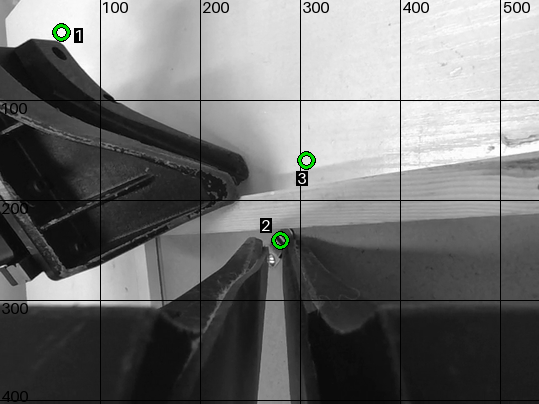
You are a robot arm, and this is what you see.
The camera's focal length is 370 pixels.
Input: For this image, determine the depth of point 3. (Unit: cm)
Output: roughly 15.8 cm
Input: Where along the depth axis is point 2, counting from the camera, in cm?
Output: roughly 15.0 cm
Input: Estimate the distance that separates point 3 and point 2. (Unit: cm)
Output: roughly 3.7 cm
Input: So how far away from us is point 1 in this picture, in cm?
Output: roughly 35.6 cm
